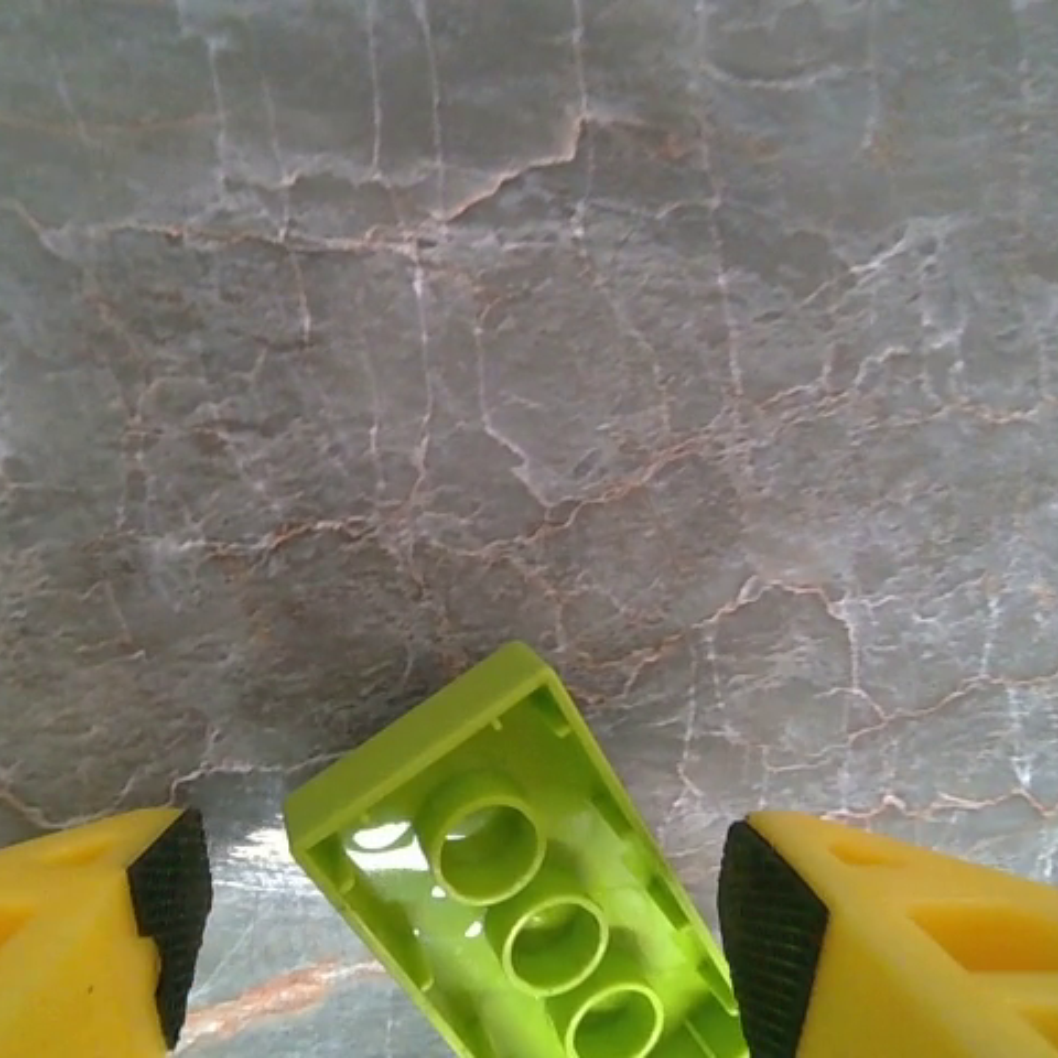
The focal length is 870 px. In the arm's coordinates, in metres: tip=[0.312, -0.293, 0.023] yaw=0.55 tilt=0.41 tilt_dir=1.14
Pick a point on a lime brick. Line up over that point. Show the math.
Lime brick: at (488, 849)
Spot straight below the gripper: (465, 852)
Error right in the picture: about 0.003 m
Error up in the picture: about -0.001 m
Picture right, in the arm's axes = (cos(yaw), sin(yaw)) = (cos(0.55), sin(0.55)) = (0.853, 0.523)
Picture up, in the arm's axes = (-sin(yaw), cos(yaw)) = (-0.523, 0.853)
Move = error right * picture right + error up * picture up = 0.003 * (0.853, 0.523) + (-0.001) * (-0.523, 0.853) = (0.003, 0.001) m
New position = tip + move = (0.312, -0.293) + (0.003, 0.001) = (0.315, -0.292) m
Distance to move = sqrt(0.003^2 + 0.001^2) = 0.003 m
Lined up already (within 0.02 m)? 0.003 < 0.02, so yes
